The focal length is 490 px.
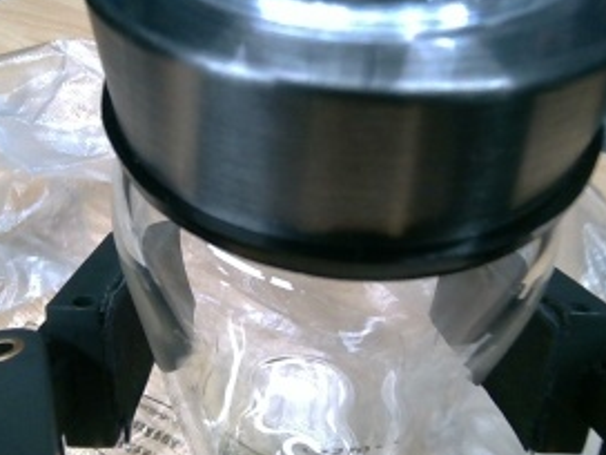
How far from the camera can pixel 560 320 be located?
0.075 metres

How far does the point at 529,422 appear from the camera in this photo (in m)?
0.081

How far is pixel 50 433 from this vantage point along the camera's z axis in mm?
50

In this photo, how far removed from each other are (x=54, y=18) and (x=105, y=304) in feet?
1.473

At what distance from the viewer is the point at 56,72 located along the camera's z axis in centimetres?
20.3

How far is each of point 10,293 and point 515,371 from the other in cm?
23.3

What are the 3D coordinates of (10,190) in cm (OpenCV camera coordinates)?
(-14.5, -1.8, 22.8)

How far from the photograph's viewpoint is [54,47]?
204 mm

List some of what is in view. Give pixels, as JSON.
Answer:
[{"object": "clear glass jar", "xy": [299, 400]}, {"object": "wide metal lid", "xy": [350, 155]}]

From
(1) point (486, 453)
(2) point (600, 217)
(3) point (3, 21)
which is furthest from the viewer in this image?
(3) point (3, 21)

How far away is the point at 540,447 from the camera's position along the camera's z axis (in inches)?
3.18

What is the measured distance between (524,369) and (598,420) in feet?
0.038

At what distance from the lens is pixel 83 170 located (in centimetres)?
20.8

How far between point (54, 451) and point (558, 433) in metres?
0.073

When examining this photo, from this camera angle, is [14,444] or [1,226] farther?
[1,226]

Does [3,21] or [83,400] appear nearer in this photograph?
[83,400]

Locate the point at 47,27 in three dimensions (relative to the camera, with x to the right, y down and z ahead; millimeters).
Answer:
(-228, -179, 411)

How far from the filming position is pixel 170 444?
0.197 metres
